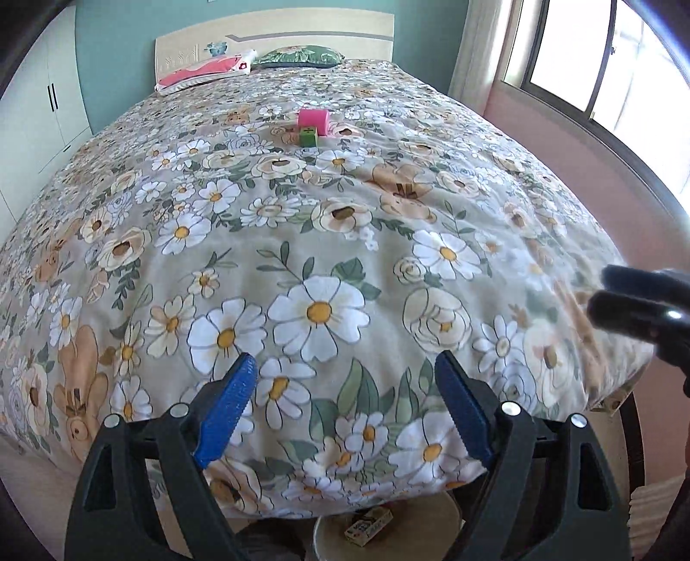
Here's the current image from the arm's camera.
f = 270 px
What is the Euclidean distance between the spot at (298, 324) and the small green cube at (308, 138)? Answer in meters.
About 0.369 m.
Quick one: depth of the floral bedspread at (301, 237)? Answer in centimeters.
About 27.5 cm.
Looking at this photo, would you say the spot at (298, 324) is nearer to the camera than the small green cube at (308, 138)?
Yep.
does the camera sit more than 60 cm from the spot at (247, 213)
Nope.
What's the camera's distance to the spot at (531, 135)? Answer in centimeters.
About 109.1 cm.
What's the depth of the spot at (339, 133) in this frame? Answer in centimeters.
About 47.5 cm.
